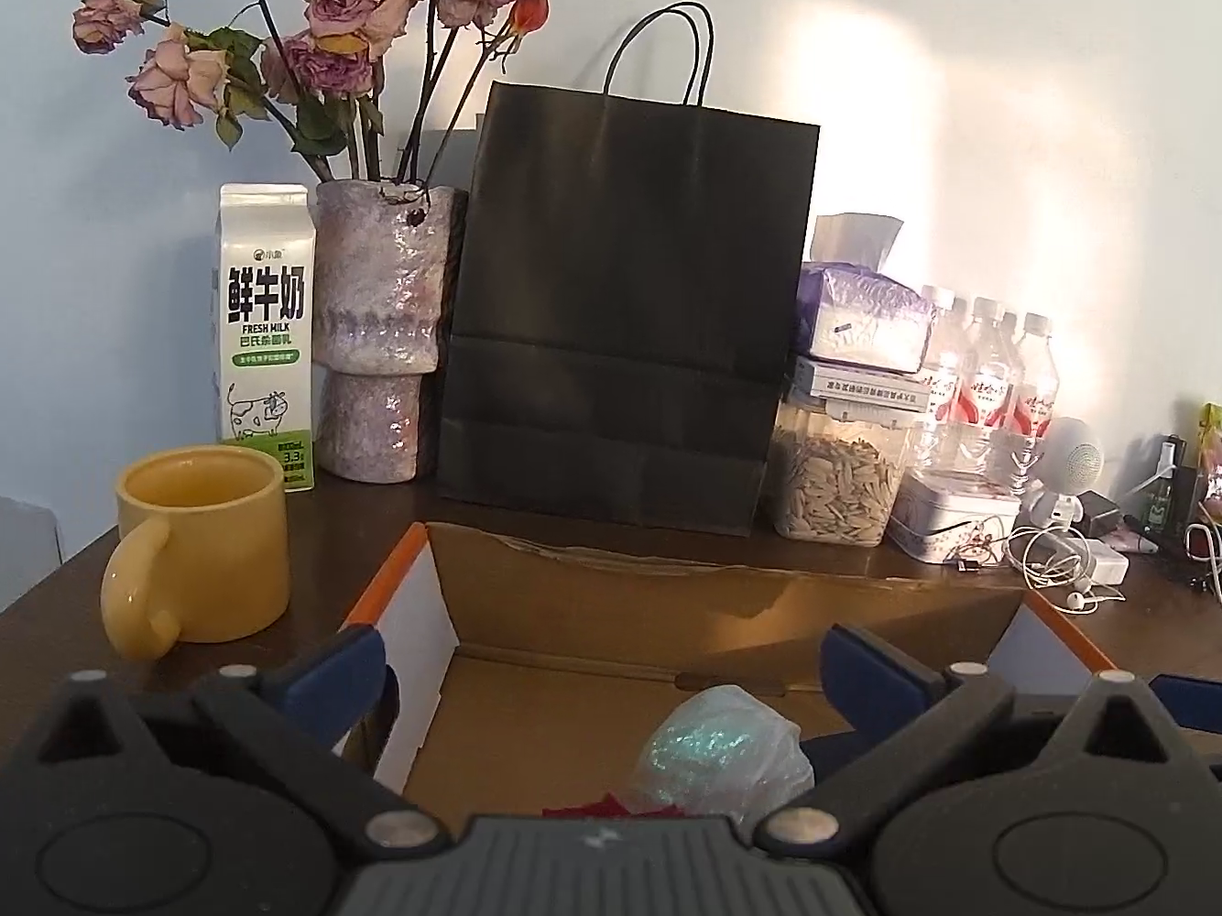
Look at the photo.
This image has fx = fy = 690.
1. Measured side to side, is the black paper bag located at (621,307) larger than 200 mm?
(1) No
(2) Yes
2
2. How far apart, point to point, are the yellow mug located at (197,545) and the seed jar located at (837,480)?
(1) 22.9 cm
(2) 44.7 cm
2
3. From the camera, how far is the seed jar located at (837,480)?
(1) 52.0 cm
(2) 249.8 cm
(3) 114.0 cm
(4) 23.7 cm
1
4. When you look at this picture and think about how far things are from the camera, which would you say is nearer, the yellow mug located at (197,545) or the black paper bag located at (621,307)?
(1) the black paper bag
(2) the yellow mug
2
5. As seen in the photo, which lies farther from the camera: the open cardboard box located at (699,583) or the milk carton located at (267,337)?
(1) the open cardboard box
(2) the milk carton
2
